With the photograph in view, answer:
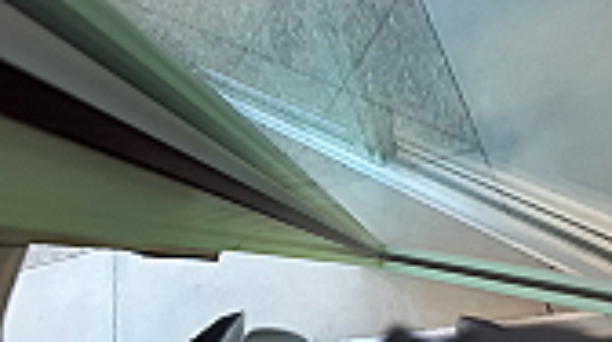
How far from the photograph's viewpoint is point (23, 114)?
0.106 m

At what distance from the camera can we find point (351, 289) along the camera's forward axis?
117.1cm

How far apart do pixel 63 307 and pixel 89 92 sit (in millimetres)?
1503

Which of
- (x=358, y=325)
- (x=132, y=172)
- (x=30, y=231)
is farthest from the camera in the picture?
(x=358, y=325)

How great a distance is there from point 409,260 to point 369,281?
164mm

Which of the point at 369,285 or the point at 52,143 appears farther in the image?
the point at 369,285

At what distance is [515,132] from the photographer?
968 millimetres

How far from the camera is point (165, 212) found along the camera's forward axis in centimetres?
19.2

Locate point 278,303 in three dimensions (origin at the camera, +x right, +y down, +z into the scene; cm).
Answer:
(-9.3, 46.1, 114.7)

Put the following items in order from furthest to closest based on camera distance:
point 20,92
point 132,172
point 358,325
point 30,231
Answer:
point 358,325 → point 132,172 → point 30,231 → point 20,92

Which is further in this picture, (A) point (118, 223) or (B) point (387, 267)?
(B) point (387, 267)

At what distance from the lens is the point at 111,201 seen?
0.158 meters

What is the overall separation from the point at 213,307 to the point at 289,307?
0.305 meters

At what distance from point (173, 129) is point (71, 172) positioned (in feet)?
0.172

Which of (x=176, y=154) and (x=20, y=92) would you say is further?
(x=176, y=154)

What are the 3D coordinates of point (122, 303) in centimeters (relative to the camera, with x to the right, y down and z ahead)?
(-68.5, 49.6, 123.4)

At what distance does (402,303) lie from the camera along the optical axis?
3.807 ft

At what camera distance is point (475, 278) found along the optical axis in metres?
1.028

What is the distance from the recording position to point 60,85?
115 mm

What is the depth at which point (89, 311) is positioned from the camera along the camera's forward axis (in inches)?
48.68

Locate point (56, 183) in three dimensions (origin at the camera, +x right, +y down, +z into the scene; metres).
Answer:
(-0.099, 0.005, 0.131)

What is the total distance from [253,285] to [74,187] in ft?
3.623

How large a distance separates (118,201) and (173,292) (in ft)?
3.927
